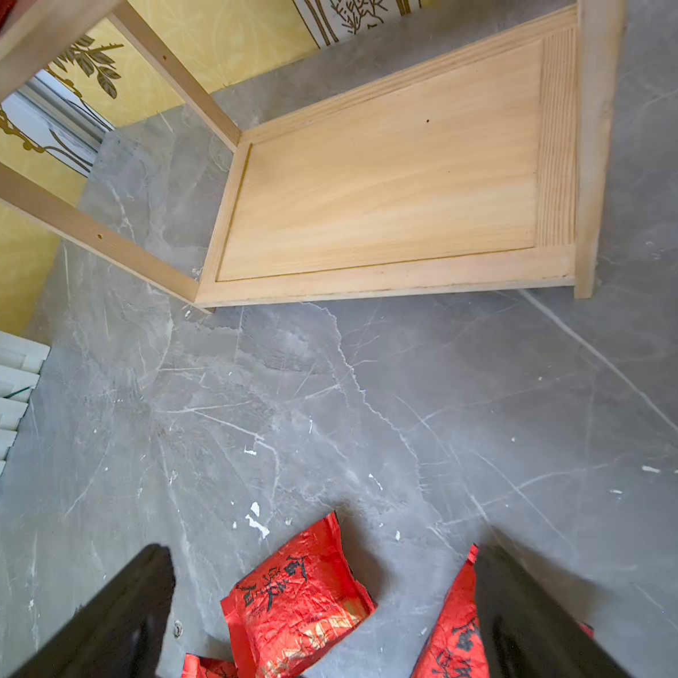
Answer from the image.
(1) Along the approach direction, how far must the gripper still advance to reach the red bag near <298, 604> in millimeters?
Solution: Still 74 millimeters.
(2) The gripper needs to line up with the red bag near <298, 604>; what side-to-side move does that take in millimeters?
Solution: 11 millimeters to the left.
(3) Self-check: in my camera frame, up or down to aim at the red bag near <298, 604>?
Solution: Down.
